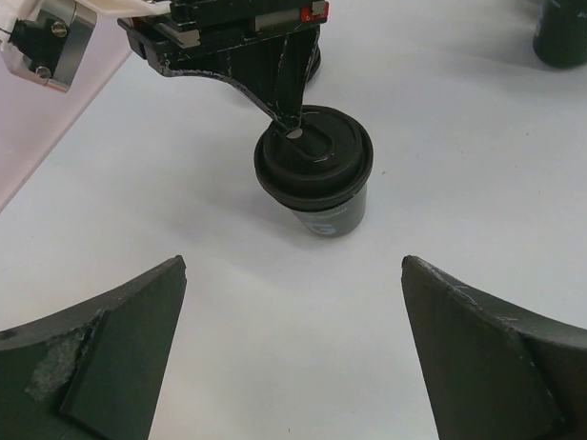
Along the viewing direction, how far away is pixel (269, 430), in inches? 12.3 in
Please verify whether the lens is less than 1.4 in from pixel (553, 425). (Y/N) N
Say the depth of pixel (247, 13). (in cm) 19.0 cm
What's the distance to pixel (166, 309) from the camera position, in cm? 12.9 cm
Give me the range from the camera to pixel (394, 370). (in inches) 12.1 in
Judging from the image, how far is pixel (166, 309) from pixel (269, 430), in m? 0.238 m
